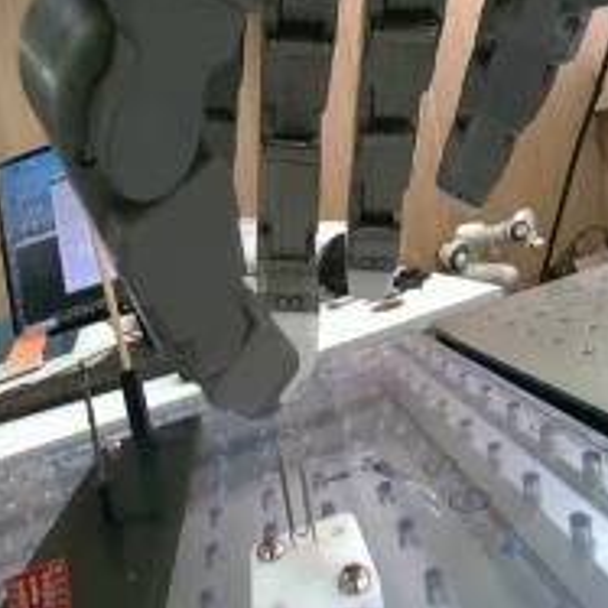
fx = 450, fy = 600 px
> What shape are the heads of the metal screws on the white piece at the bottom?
Round
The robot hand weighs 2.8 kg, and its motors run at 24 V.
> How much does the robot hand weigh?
The robot hand weighs 2.8 kg.
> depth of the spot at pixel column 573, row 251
Approximately 2.90 metres.
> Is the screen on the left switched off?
No, the screen is lit up.
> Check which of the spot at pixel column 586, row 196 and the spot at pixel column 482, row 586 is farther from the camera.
That's the spot at pixel column 586, row 196.
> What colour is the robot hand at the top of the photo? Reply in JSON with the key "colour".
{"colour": "grey"}
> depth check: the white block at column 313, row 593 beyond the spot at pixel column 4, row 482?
No
